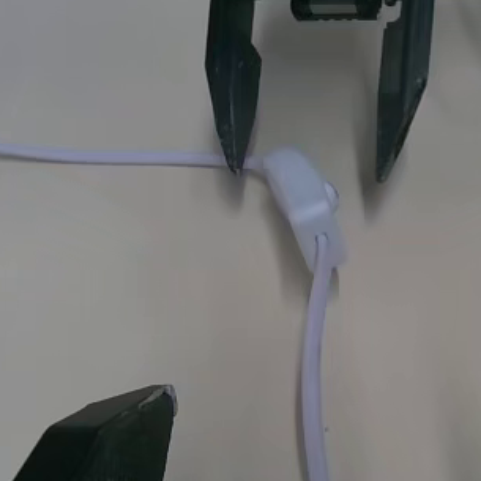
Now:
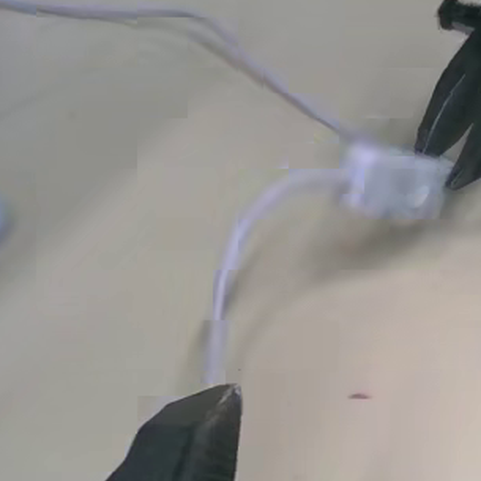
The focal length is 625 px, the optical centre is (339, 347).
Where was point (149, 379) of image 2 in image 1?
out of view
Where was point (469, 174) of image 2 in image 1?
moved
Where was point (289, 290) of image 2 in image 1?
hidden
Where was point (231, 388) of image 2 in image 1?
on the gripper
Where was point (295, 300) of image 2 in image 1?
hidden
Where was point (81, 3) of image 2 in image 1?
out of view
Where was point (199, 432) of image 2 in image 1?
on the gripper
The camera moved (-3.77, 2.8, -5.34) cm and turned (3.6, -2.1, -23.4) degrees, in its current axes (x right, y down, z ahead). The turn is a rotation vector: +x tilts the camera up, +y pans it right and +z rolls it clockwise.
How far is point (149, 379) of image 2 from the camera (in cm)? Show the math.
In image 1: out of view, so can't triangulate
Depth by eye: about 21.5 cm
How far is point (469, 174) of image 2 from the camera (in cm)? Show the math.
In image 1: it moved, so can't triangulate
Depth by eye: about 25.2 cm
